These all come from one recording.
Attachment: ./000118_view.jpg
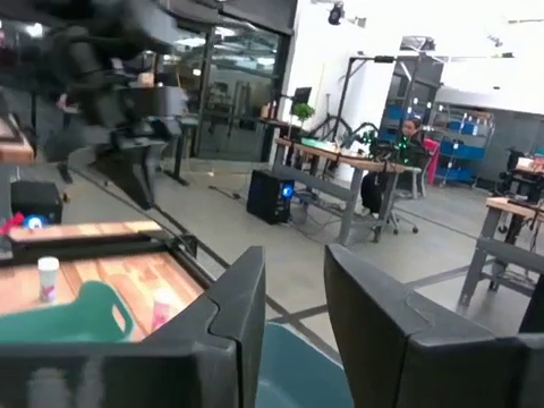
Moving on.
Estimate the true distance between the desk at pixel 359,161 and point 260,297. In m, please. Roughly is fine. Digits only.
3.2

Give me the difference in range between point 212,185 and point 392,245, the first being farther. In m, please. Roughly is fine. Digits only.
1.0

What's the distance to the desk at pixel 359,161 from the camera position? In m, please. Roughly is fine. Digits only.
3.2

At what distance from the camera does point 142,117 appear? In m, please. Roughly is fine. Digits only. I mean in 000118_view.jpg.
0.4

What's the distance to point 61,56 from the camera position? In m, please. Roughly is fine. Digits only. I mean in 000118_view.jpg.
0.4

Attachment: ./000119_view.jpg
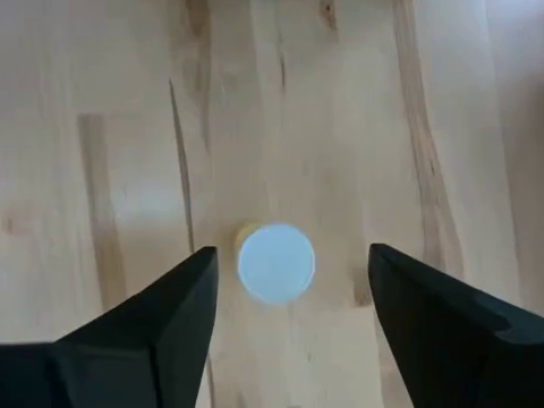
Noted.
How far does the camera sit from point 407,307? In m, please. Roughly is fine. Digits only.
0.1

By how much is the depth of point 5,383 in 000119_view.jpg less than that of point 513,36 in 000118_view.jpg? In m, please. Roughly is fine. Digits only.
4.6

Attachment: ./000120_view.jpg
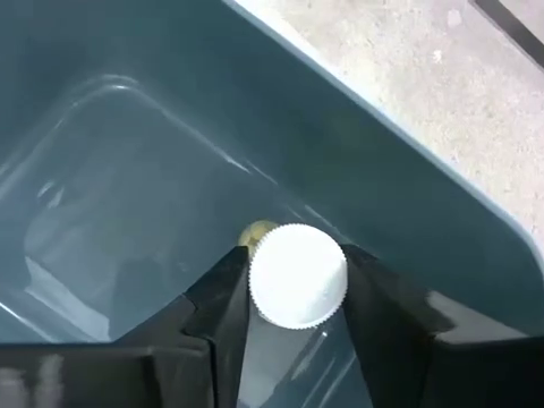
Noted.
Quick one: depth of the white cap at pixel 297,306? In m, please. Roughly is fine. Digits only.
0.1

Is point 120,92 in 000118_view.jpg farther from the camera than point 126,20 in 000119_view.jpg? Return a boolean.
true

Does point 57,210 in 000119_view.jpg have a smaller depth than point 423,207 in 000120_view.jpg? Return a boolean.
false

